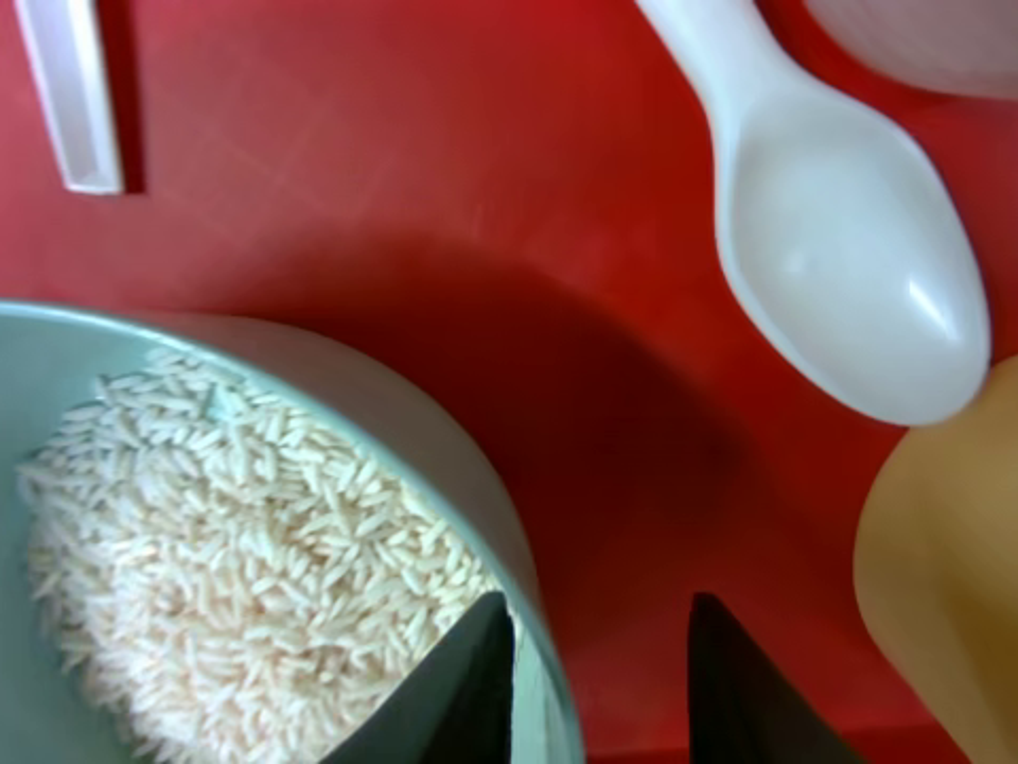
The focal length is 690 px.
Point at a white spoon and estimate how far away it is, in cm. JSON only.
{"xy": [849, 255], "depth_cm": 10.1}
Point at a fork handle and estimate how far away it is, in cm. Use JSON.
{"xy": [75, 96], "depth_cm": 10.0}
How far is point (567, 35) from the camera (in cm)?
10.1
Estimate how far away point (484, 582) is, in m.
0.11
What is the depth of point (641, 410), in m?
0.12
